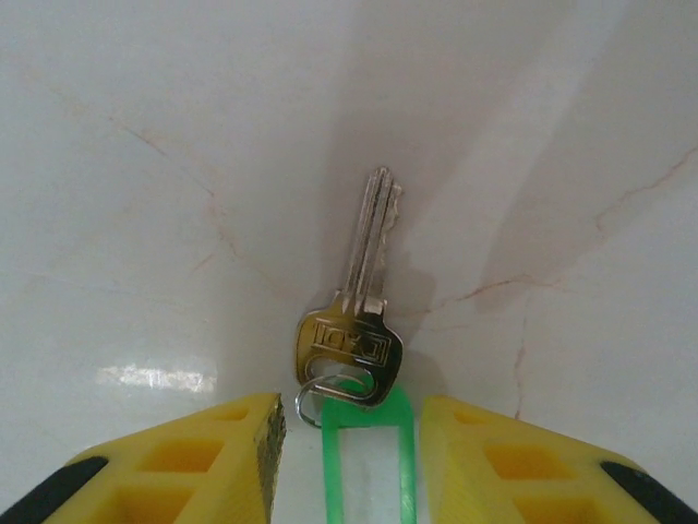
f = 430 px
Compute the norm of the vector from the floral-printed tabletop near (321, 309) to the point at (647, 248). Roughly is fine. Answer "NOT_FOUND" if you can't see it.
NOT_FOUND
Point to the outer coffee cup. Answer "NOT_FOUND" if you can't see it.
NOT_FOUND
Can you see the green tag? Answer yes or no.
Yes
From this vantage point, how far off is the key? Roughly is fine. Answer "NOT_FOUND" if you can't see it.
4 inches
